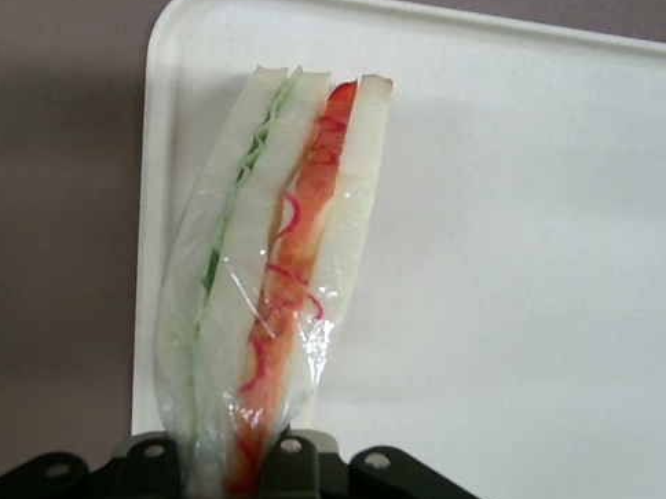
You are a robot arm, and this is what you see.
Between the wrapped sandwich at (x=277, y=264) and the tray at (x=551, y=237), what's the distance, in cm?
~17.4cm

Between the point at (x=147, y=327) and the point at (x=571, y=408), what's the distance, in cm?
~22.4cm

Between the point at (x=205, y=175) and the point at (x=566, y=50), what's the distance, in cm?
~17.3cm

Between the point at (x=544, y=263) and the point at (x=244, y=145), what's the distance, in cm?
~17.3cm

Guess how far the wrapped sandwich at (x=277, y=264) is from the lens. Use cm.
~13.1cm

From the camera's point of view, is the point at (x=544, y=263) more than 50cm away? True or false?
False

